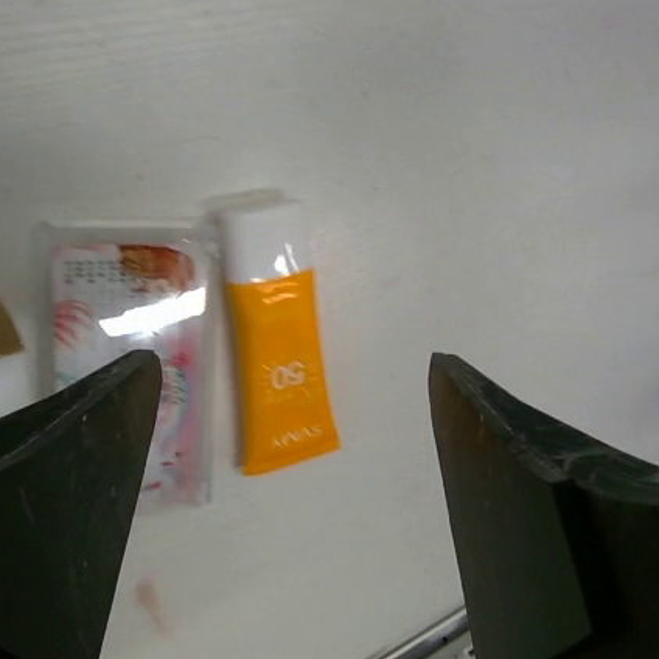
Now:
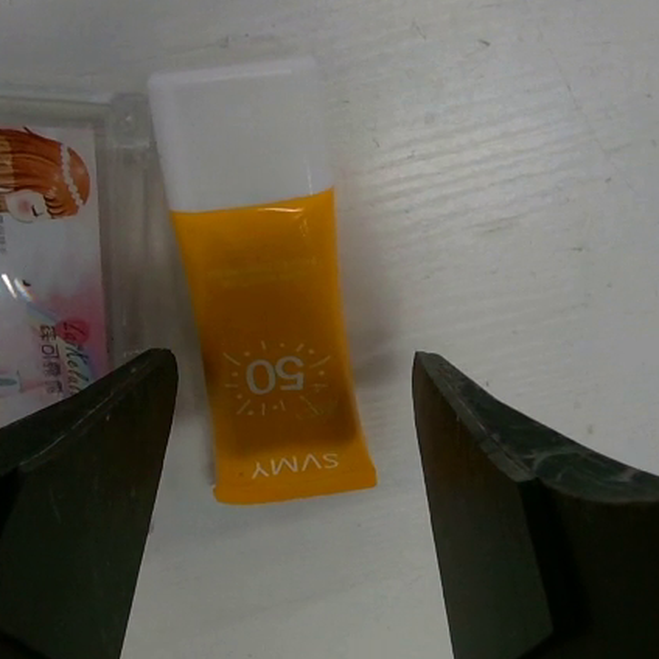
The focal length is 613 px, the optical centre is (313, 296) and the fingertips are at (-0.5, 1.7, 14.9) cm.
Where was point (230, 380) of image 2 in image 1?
[263, 380]
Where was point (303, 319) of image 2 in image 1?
[302, 340]
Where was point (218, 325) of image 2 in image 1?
[258, 347]
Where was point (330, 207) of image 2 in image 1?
[311, 278]
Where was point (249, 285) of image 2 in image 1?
[275, 322]
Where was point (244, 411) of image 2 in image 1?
[270, 400]
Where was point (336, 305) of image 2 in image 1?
[317, 331]
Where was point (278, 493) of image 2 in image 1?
[284, 460]
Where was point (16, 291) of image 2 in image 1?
[149, 339]
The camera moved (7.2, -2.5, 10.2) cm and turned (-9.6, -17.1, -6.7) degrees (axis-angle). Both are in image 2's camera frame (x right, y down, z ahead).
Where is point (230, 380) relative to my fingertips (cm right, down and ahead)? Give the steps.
In image 1: (263, 380)
Lens distortion: small
Without the rotation = (263, 380) rotated by (9.6, 17.1, 6.7) degrees = (444, 281)
Parallax in x = 444 − 230 = 214 px
Pixels from centre = 444 − 313 = 131 px
Depth = (focal length × move right − pixels from centre × move ahead) ÷ parallax = (613 × 7.2 − 131 × 10.2) ÷ 214 = (4413.6 − 1336.2) ÷ 214 = 3077.4 ÷ 214 = 14.4 cm
Right of the camera = (x − centre x) × depth ÷ focal length = (230 − 313) × 14.4 ÷ 613 = -1.9 cm
Down from the camera = (y − centre y) × depth ÷ focal length = (380 − 296) × 14.4 ÷ 613 = 2.0 cm
From the fingertips = (right, down, depth) − fingertips = (-1.9, 2.0, 14.4) − (-0.5, 1.7, 14.9) = (-1.4, 0.3, -0.5) cm
Would closing now pinch that exact spot? yes
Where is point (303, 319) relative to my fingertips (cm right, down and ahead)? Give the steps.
In image 1: (302, 340)
Lens distortion: small
Without the rotation = (302, 340) rotated by (9.6, 17.1, 6.7) degrees = (491, 246)
Parallax in x = 491 − 303 = 188 px
Pixels from centre = 491 − 313 = 178 px
Depth = (focal length × move right − pixels from centre × move ahead) ÷ parallax = (613 × 7.2 − 178 × 10.2) ÷ 188 = (4413.6 − 1815.6) ÷ 188 = 2598 ÷ 188 = 13.8 cm
Right of the camera = (x − centre x) × depth ÷ focal length = (303 − 313) × 13.8 ÷ 613 = -0.2 cm
Down from the camera = (y − centre y) × depth ÷ focal length = (319 − 296) × 13.8 ÷ 613 = 0.5 cm
From the fingertips = (right, down, depth) − fingertips = (-0.2, 0.5, 13.8) − (-0.5, 1.7, 14.9) = (0.3, -1.2, -1.1) cm
Would closing now pinch that exact spot? maybe
